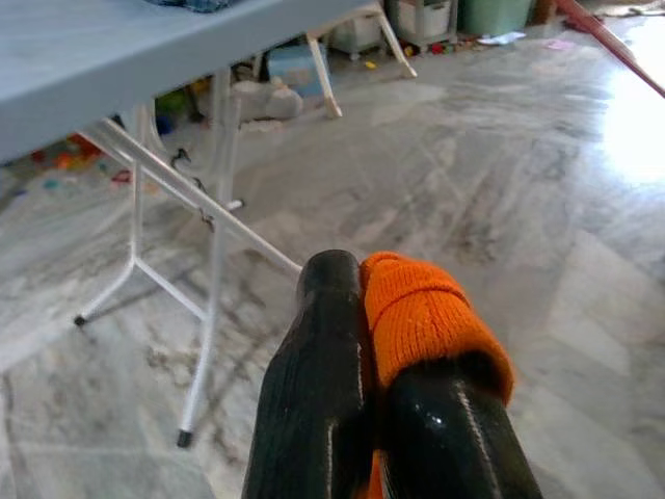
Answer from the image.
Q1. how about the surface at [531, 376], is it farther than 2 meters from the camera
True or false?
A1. false

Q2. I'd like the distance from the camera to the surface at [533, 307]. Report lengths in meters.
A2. About 0.964 meters from the camera.

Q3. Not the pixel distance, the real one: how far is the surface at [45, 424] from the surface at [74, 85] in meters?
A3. It's about 0.825 meters.

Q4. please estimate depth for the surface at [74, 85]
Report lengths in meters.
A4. Roughly 0.350 meters.

